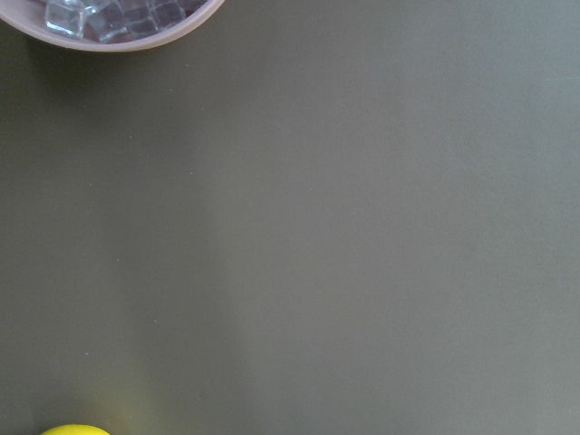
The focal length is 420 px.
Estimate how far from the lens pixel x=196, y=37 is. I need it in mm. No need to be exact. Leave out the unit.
337
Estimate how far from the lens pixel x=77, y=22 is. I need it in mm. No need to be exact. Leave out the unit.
278
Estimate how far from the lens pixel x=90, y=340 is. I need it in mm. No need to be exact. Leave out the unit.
382
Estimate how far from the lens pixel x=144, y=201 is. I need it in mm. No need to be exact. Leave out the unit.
360
